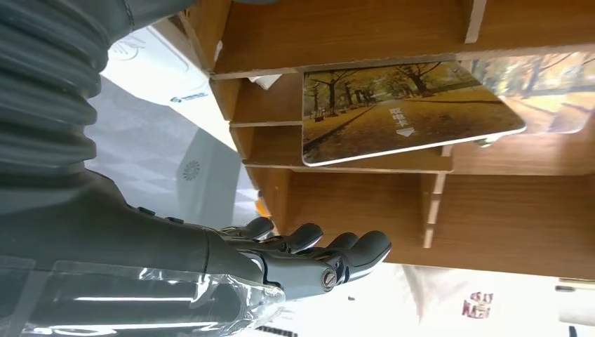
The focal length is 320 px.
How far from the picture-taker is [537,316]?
68.1cm

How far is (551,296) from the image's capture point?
68.6 centimetres

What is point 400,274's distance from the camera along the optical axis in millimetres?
722

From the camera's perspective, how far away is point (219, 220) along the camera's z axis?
137.5 centimetres

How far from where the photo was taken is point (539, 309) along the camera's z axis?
68.2 centimetres

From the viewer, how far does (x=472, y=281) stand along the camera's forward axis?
2.293 ft
